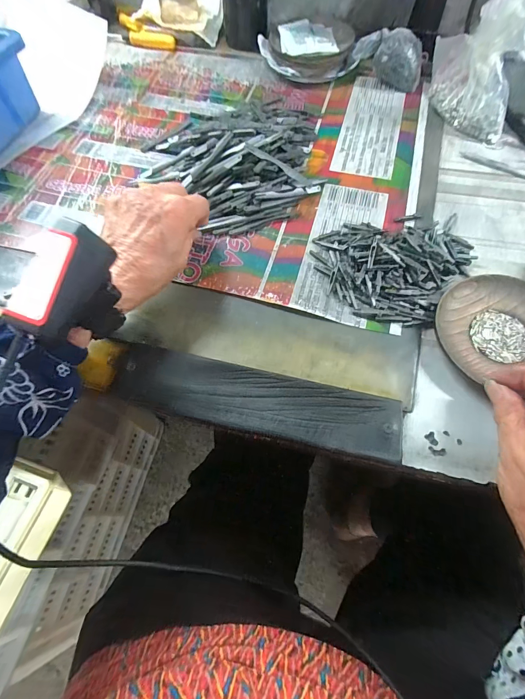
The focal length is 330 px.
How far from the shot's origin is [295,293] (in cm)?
30.7

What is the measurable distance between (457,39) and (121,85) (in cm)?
43.5

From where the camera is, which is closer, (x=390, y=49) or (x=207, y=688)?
(x=207, y=688)

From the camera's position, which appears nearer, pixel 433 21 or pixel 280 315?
pixel 280 315

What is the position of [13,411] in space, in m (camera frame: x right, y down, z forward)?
(-0.162, 0.041, 0.217)

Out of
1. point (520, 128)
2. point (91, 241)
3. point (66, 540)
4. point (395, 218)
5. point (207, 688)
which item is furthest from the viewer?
point (66, 540)

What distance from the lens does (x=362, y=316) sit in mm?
298

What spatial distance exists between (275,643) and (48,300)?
309mm

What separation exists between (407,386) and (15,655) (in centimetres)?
66.8

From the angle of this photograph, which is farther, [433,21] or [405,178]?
[433,21]

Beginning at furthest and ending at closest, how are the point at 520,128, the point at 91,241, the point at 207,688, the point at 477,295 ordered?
the point at 520,128, the point at 477,295, the point at 207,688, the point at 91,241

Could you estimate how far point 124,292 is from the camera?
244 millimetres

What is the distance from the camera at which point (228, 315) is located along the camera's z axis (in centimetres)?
30.0

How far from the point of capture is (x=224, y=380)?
0.266 meters

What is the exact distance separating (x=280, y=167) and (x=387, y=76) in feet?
0.817

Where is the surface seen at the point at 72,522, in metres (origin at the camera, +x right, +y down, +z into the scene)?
(-0.317, 0.289, 0.557)

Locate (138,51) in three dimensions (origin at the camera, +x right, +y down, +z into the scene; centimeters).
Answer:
(-18.8, -45.2, 50.6)

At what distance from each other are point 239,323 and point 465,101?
1.305 feet

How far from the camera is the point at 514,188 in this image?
374 mm

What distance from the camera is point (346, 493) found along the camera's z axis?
0.763m

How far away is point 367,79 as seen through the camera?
460 millimetres

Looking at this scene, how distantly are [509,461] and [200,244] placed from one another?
12.21 inches

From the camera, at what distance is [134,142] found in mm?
414
